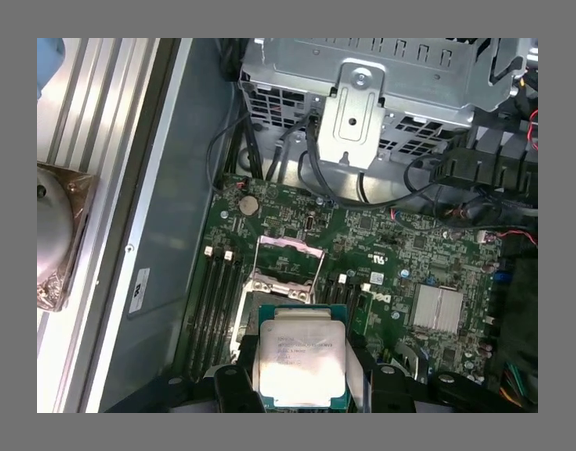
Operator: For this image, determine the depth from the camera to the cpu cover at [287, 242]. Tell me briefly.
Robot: The depth is 32.2 cm.
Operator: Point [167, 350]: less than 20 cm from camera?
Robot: no
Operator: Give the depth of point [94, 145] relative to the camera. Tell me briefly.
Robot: Point [94, 145] sits about 35.7 cm away.
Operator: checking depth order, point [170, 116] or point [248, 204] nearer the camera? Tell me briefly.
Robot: Pretty sure it's point [170, 116].
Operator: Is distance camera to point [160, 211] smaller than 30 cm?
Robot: yes
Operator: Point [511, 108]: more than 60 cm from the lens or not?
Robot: no
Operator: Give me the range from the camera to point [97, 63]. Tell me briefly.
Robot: Estimated at 36.3 cm.
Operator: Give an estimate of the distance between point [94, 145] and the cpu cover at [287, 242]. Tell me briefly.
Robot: Roughly 25.3 cm in a straight line.
